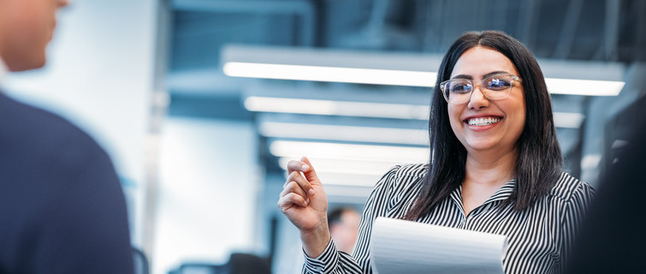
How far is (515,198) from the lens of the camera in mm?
1845

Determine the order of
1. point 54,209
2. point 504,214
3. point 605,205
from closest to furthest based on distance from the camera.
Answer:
point 54,209 < point 605,205 < point 504,214

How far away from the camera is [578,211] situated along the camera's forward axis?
175 cm

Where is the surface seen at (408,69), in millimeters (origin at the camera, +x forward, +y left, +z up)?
(5809, -616, 483)

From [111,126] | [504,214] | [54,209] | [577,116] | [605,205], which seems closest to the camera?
[54,209]

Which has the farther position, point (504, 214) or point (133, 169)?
point (133, 169)

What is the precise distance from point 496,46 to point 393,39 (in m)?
7.85

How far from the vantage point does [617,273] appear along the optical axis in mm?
1025

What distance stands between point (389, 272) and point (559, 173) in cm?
50

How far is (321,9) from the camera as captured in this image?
11.2 m

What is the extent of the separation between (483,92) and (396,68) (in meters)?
3.94

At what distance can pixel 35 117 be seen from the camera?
811 mm

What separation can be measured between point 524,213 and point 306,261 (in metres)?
0.52

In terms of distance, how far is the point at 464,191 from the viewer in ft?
6.54

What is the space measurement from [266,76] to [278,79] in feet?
1.44

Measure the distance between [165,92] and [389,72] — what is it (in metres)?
1.89

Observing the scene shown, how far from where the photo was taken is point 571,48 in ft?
28.2

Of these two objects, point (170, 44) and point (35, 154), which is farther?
point (170, 44)

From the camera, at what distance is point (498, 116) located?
1901 mm

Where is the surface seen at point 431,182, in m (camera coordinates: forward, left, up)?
(2.00, -0.27, -0.11)

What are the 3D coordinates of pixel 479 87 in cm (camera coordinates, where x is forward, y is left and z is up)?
(192, -37, 12)

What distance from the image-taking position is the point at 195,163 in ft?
42.1

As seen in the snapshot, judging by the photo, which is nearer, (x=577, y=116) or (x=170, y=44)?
(x=577, y=116)
